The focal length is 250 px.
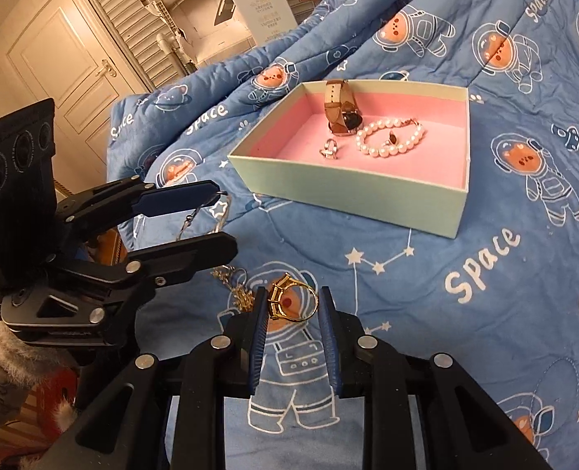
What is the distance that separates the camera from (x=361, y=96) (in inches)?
9.88

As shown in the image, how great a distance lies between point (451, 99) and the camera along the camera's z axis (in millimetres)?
190

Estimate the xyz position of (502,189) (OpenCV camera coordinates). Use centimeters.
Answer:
(17.7, -3.6, 15.3)

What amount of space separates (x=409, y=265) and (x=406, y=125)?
0.166m

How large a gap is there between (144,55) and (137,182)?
1438 millimetres

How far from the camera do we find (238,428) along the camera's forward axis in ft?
0.413

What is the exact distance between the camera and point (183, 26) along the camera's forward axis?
2.861ft

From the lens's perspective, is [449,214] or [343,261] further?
[343,261]

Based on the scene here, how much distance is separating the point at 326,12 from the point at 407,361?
51.6cm

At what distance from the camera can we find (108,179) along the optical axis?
0.353m

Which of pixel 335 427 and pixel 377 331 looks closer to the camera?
pixel 335 427

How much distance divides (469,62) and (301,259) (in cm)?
32.4

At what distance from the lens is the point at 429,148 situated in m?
0.208

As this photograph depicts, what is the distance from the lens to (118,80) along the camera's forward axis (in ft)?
4.544

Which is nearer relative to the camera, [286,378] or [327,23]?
[286,378]

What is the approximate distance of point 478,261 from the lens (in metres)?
0.137

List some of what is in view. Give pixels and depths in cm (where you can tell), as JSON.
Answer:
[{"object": "door", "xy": [69, 57]}, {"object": "pearl bracelet", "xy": [389, 139]}, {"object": "mint box", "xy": [358, 185], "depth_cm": 16.5}, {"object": "small silver ring", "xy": [330, 148]}, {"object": "gold ring", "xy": [293, 296]}, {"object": "watch", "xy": [339, 107], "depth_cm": 22.5}]

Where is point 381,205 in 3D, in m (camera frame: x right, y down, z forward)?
(0.064, -0.020, 0.170)
